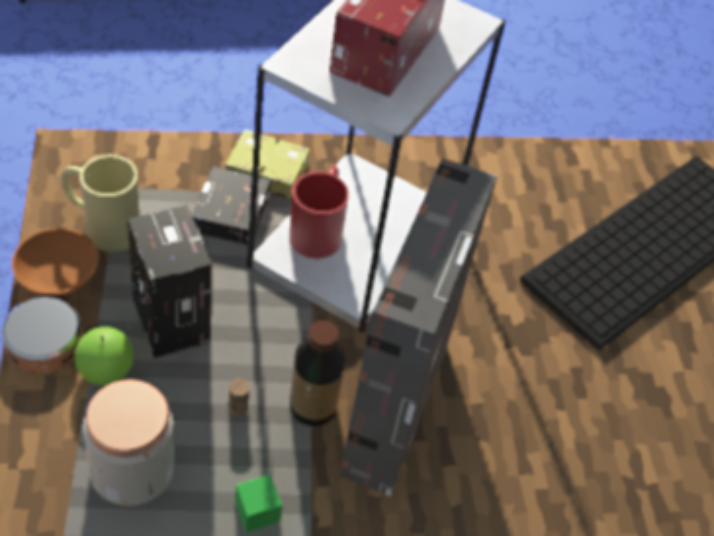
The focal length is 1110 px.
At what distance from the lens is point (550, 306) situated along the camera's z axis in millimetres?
1353

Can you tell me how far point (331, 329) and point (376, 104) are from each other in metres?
0.232

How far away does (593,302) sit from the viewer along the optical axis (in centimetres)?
135.3

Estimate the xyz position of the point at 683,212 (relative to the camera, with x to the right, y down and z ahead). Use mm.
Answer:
(427, -74, 1461)

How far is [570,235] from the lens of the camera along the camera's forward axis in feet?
4.715

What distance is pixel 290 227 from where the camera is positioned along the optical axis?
133.7 cm

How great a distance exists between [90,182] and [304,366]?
1.218ft

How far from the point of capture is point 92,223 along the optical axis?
1.307 metres

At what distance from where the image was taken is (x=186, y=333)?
1239 mm

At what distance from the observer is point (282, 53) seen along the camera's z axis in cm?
111.6

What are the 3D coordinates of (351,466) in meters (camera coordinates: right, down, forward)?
(-0.006, 0.205, 1.163)

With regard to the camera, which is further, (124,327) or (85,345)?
(124,327)

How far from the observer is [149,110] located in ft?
8.564

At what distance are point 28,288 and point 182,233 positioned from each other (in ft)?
0.693

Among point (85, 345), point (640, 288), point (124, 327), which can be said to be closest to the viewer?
point (85, 345)

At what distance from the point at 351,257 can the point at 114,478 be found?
41.1 cm

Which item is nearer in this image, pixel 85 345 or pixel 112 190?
pixel 85 345
